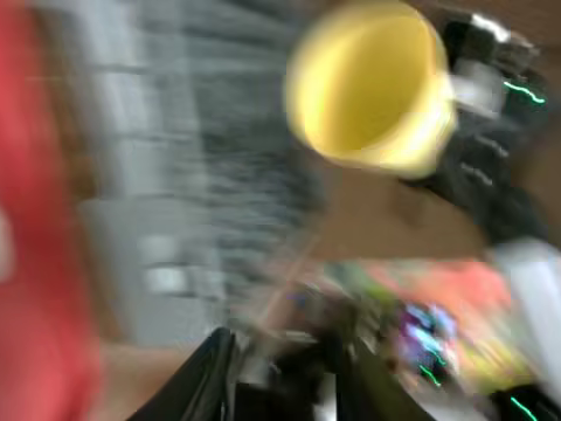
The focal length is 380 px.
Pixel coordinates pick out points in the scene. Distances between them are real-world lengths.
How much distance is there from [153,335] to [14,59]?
0.848ft

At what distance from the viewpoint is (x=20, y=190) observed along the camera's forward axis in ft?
0.920

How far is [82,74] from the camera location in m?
0.282

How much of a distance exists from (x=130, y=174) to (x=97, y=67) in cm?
8.3

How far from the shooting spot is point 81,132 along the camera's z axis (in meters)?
0.304

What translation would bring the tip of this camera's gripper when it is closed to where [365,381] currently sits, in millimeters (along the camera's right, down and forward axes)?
(14, -4, -30)

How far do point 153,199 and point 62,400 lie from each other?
0.182m

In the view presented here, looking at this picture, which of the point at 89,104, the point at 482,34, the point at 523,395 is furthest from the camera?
the point at 523,395

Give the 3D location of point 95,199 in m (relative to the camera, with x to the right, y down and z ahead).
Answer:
(-0.157, -0.009, 0.324)

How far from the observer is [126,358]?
390mm

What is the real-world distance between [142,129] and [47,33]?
98mm

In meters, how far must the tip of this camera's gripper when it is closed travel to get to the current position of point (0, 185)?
0.265

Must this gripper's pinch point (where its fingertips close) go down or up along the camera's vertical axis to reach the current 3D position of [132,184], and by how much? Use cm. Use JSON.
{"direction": "up", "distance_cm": 5.6}

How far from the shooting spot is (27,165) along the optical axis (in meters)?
0.287

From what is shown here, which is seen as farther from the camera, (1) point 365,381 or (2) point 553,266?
(2) point 553,266

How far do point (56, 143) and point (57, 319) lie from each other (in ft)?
0.474

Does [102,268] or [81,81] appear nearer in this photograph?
[81,81]

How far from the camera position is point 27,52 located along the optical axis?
0.289 metres

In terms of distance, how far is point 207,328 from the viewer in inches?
14.22

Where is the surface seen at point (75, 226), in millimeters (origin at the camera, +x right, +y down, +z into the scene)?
(-178, 14, 330)

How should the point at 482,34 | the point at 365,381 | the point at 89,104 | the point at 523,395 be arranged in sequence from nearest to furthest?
the point at 365,381
the point at 482,34
the point at 89,104
the point at 523,395

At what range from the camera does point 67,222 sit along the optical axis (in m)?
0.322

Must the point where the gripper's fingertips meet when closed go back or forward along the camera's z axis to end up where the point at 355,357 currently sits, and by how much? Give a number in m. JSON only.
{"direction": "back", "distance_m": 0.019}

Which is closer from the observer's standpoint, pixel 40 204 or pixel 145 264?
pixel 40 204

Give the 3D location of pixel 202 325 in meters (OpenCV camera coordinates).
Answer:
(-0.072, 0.107, 0.352)

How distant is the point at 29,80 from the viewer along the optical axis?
291mm
